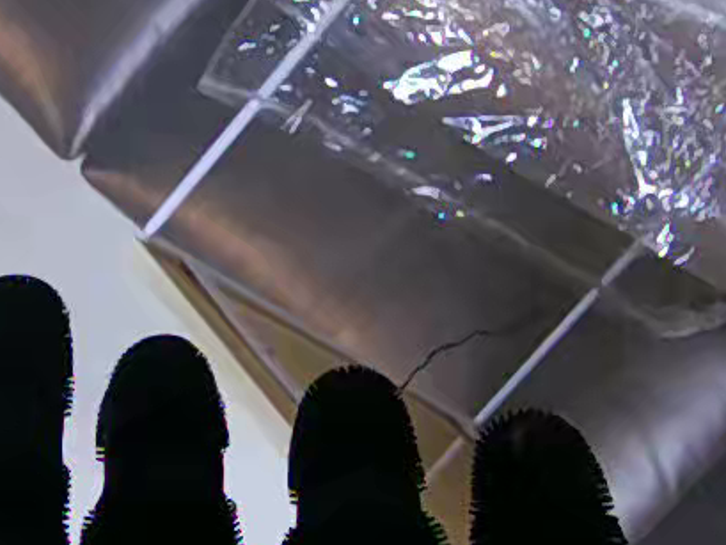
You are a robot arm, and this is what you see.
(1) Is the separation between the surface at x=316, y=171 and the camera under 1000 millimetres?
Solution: yes
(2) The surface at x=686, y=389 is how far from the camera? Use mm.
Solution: 525 millimetres
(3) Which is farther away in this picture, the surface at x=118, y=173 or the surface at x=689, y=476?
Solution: the surface at x=118, y=173
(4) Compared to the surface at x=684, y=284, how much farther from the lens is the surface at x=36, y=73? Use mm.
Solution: 110 millimetres
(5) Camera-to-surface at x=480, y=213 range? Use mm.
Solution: 563 millimetres
